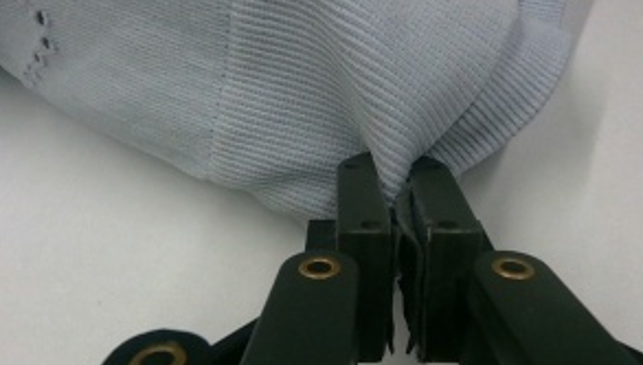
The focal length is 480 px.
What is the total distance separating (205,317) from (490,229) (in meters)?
0.071

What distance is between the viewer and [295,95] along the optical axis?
10.6 centimetres

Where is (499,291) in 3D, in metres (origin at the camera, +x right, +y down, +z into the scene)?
(0.026, 0.016, 0.067)

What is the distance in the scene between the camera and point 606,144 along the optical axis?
114mm

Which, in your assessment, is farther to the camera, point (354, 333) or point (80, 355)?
point (80, 355)

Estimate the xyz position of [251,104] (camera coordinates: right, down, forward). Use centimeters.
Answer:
(-1.5, -1.7, 10.7)

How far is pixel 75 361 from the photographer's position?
11.5 cm

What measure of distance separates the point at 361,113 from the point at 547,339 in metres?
0.057

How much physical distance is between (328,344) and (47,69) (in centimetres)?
12.1

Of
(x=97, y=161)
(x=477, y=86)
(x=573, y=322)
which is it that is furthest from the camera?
(x=97, y=161)

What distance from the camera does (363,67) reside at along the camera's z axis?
0.310 ft

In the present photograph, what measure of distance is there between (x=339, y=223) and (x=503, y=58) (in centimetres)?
5.2

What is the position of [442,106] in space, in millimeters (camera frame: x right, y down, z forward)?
(25, -16, 98)

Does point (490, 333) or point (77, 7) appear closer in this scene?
point (490, 333)

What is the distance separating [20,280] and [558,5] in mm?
164

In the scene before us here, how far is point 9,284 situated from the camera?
0.130m

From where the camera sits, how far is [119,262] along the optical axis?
12.6cm

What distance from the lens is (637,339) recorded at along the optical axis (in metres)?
0.091

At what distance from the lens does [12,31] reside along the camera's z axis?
140 millimetres

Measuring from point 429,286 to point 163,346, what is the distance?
4.2 cm

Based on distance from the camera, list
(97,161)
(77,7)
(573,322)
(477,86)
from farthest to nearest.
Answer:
(97,161)
(77,7)
(477,86)
(573,322)

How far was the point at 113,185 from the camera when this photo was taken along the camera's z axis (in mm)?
140
